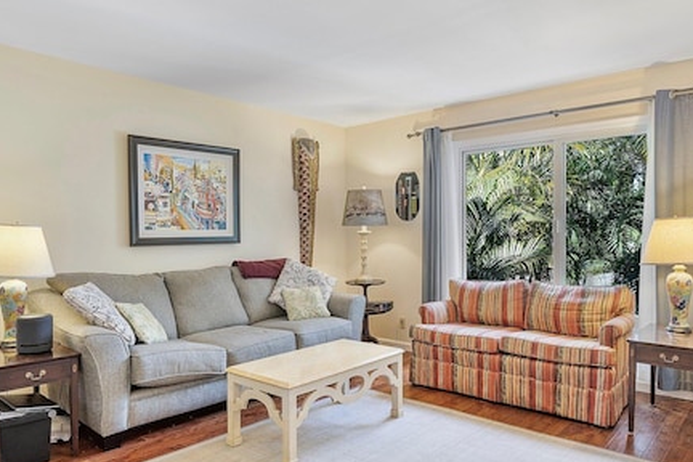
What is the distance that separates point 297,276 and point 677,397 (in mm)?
3045

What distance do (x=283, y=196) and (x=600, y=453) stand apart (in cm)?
343

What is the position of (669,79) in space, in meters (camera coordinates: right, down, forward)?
(2.34, -1.10, 3.74)

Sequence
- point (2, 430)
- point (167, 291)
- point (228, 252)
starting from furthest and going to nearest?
point (228, 252) > point (167, 291) > point (2, 430)

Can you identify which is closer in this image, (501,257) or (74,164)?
(74,164)

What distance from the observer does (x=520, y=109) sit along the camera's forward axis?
14.9ft

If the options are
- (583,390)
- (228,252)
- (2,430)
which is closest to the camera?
(2,430)

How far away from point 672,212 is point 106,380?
3863 millimetres

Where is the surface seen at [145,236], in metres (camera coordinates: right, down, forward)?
(-1.58, 0.04, 4.03)

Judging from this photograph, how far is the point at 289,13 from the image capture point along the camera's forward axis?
2846 millimetres

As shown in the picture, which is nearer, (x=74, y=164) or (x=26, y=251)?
(x=26, y=251)

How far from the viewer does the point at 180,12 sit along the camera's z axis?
281cm

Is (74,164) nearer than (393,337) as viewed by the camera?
Yes

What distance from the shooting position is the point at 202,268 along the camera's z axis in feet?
14.5

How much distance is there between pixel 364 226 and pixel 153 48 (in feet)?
8.73

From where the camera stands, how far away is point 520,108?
4.53 meters

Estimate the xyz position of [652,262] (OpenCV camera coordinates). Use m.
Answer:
(1.96, 0.20, 3.33)

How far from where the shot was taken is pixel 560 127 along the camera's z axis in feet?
14.2

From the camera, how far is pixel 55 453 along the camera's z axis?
286 centimetres

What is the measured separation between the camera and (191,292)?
4017mm

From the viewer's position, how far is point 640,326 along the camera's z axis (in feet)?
12.5

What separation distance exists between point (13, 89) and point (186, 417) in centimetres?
243

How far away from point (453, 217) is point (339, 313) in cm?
145
